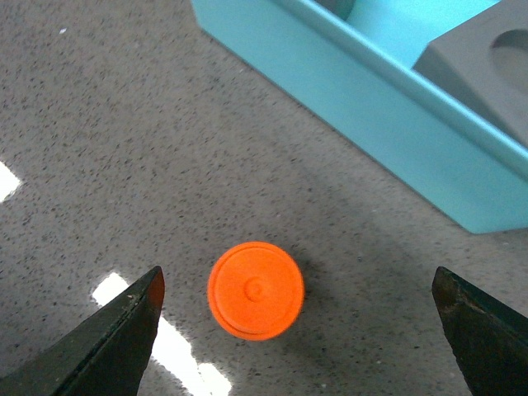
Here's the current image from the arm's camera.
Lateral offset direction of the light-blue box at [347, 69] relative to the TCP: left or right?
Right, as far as I can tell.
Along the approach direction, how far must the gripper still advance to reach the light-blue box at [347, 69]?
Approximately 13.6 cm.
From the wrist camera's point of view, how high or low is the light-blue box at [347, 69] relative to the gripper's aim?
Just 4.0 cm up.
